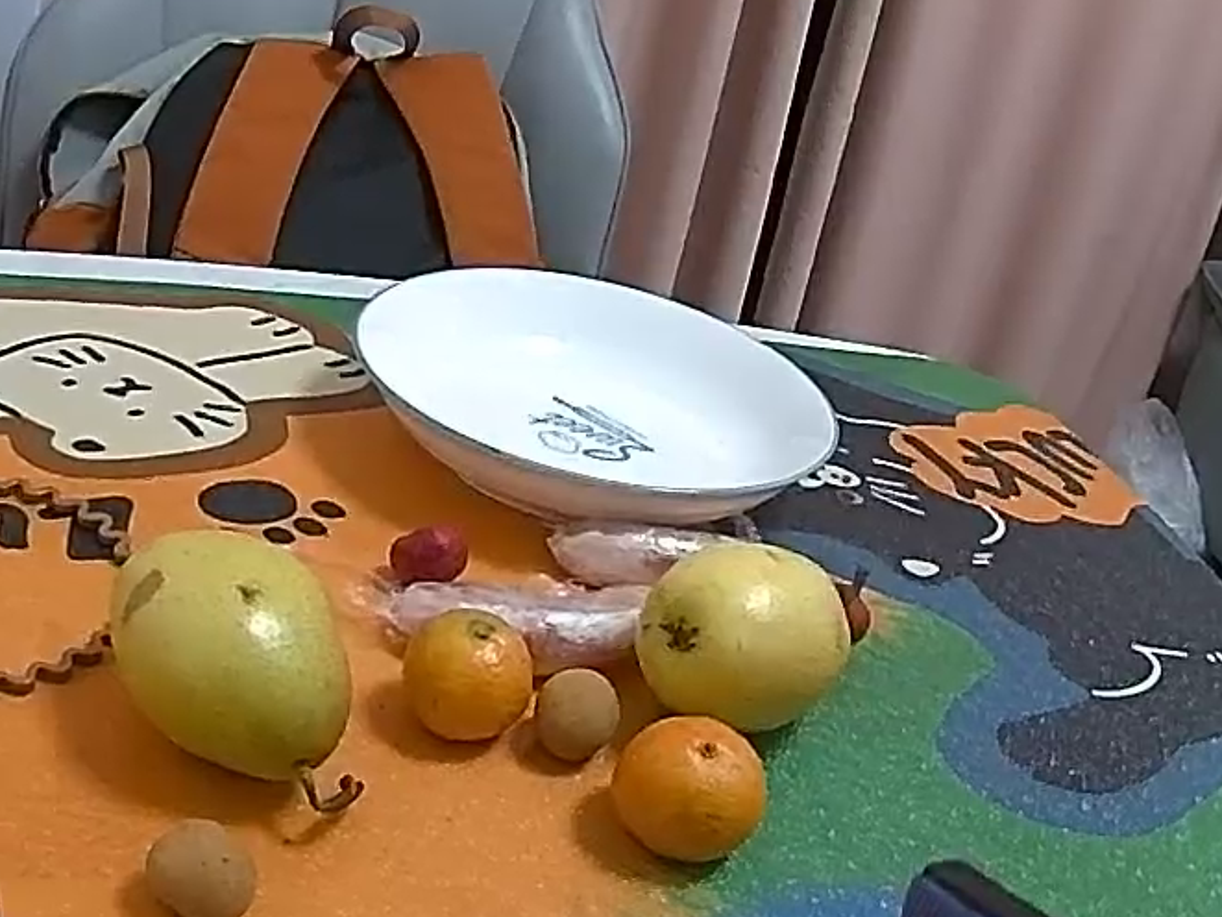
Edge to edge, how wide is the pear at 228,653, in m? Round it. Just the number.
0.06
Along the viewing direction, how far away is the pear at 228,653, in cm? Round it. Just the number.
36
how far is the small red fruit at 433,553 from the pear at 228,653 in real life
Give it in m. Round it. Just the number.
0.13
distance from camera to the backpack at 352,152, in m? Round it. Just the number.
0.94
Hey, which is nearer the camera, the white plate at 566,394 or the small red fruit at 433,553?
small red fruit
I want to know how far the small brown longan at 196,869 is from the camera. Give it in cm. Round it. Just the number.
33
